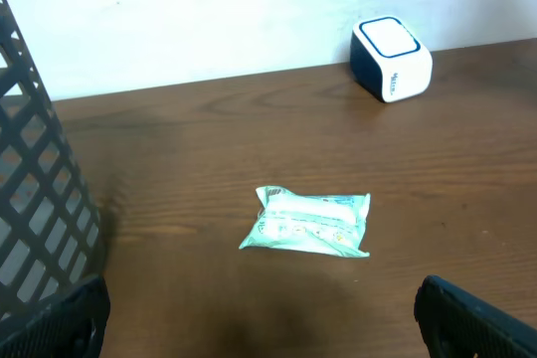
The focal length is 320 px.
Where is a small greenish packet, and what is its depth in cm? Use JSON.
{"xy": [311, 224], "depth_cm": 31.9}
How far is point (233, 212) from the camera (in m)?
0.36
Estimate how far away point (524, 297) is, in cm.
27.0
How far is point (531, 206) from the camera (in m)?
0.34
